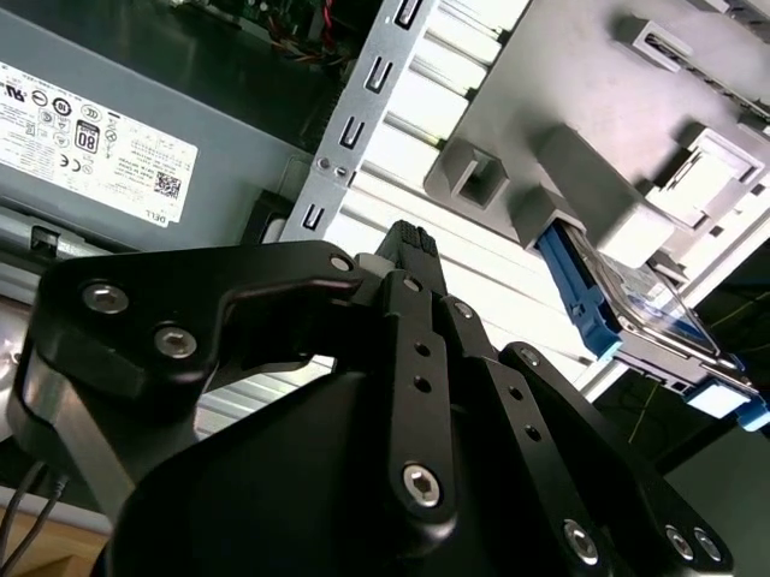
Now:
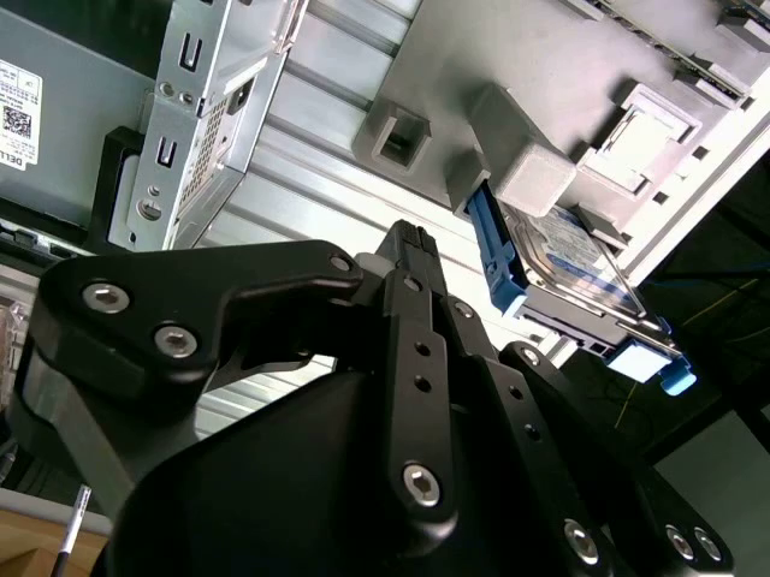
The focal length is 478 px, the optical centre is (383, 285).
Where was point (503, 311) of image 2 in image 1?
[598, 355]
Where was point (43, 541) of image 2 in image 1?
[77, 549]
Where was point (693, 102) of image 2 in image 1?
[755, 144]
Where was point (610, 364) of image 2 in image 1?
[690, 401]
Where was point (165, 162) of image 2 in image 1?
[310, 226]
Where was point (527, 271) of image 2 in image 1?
[618, 316]
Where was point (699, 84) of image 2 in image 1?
[766, 130]
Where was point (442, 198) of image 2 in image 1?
[510, 233]
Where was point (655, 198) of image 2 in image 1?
[711, 232]
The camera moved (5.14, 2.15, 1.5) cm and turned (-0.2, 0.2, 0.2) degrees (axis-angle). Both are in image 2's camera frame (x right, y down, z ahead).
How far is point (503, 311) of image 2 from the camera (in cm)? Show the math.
In image 1: (598, 355)
Lens distortion: small
With the camera's turn undone = (598, 355) rotated by (0.2, -0.2, -0.2) degrees = (596, 352)
Parallax in x = 596 - 503 = 93 px
Pixels from centre = 596 - 383 = 213 px
Depth = (focal length * move right - pixels from centre * move ahead) / parallax = (478 * 5.14 - 213 * 1.5) / 93 = (2456.92 - 319.5) / 93 = 2137.42 / 93 = 23.0 cm
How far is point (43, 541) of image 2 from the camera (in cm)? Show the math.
In image 1: (77, 549)
Lens distortion: small
With the camera's turn undone = (77, 549) rotated by (0.2, -0.2, -0.2) degrees = (76, 548)
Parallax in x = 76 - 43 = 33 px
Pixels from centre = 76 - 383 = -307 px
Depth = (focal length * move right - pixels from centre * move ahead) / parallax = (478 * 5.14 - (-307) * 1.5) / 33 = (2456.92 - (-460.5)) / 33 = 2917.42 / 33 = 88.4 cm
